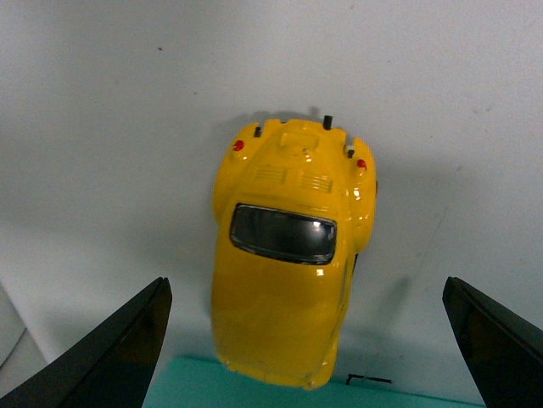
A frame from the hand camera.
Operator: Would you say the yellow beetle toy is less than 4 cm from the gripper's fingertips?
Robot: Yep
